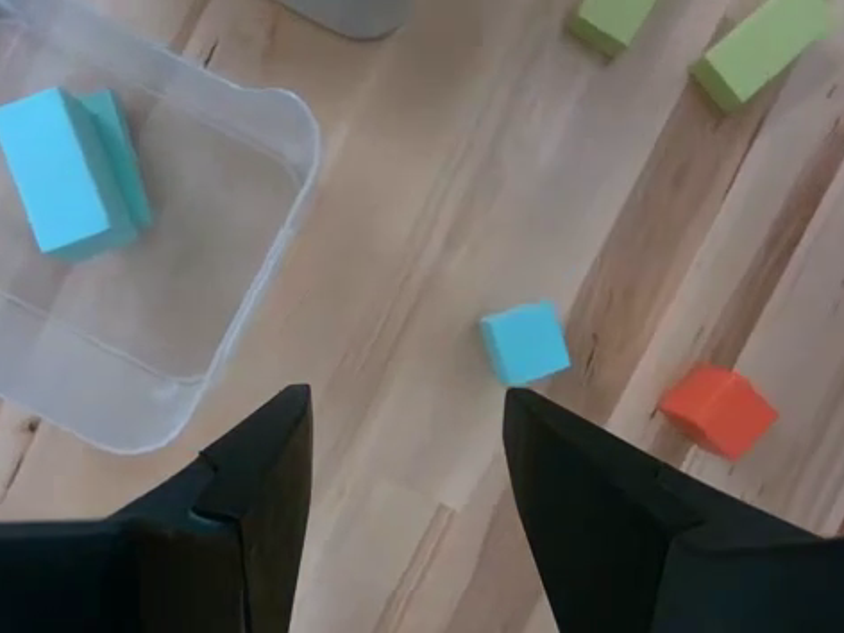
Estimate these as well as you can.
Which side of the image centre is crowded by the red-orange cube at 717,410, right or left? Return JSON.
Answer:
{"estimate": "right"}
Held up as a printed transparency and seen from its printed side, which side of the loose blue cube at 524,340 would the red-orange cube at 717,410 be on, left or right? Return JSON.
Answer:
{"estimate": "right"}
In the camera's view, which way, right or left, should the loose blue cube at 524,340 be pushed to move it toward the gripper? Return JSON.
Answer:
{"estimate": "left"}
